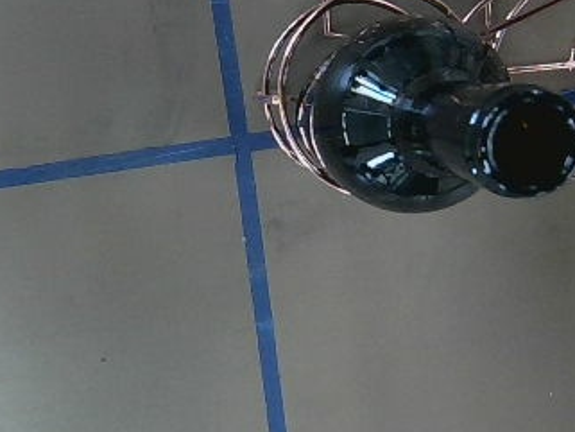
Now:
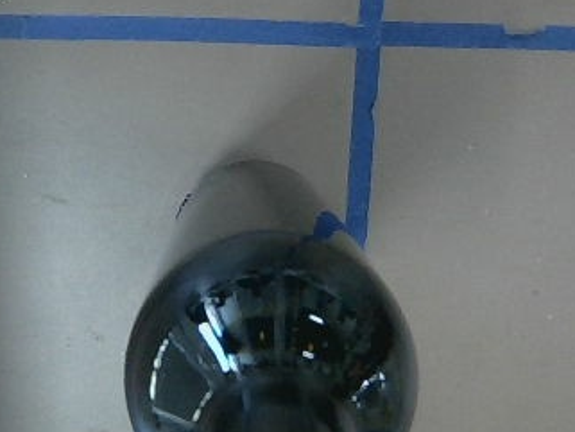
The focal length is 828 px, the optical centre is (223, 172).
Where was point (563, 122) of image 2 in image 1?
out of view
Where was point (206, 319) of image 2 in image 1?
out of view
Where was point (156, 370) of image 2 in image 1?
out of view
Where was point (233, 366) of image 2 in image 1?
out of view
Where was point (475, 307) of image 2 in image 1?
out of view
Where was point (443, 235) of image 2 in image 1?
out of view
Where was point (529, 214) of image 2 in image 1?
out of view
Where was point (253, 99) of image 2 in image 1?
out of view
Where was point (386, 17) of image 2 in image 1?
out of view
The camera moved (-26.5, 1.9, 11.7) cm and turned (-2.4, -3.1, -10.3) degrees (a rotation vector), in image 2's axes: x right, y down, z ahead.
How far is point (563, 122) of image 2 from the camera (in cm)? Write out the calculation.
In image 1: out of view, so can't triangulate
Estimated depth ≈ 34.2 cm
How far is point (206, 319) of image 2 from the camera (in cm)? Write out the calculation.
In image 1: out of view, so can't triangulate
Estimated depth ≈ 19.5 cm
